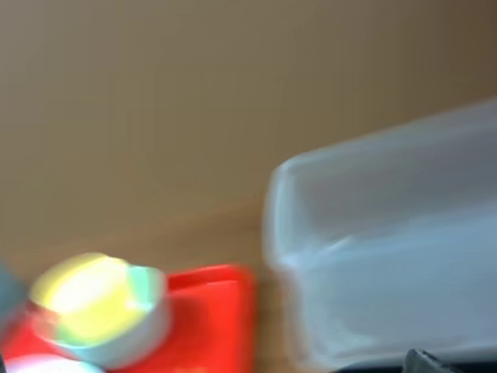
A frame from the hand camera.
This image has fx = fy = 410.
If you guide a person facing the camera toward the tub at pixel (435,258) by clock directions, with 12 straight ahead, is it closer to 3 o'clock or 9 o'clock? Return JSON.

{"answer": "9 o'clock"}

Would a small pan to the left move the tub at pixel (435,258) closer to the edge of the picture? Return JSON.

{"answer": "yes"}

